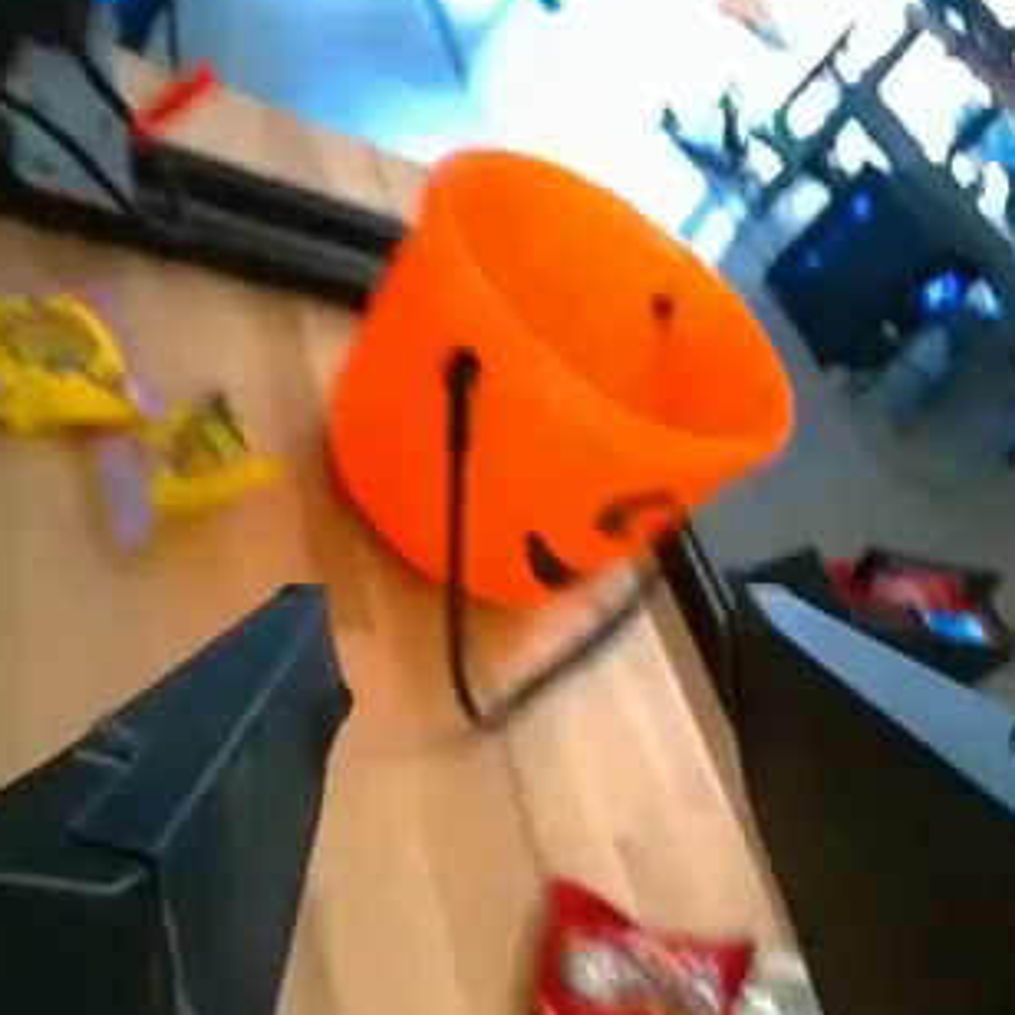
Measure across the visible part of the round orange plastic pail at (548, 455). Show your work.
True size ≈ 15.1 cm
Edge pixels: (372, 294), (652, 550)
Size in pixels = √((652 - 372)² + (550 - 294)²) = 379 px
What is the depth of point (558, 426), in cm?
36.9
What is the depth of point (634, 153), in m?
3.718
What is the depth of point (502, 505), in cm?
40.0
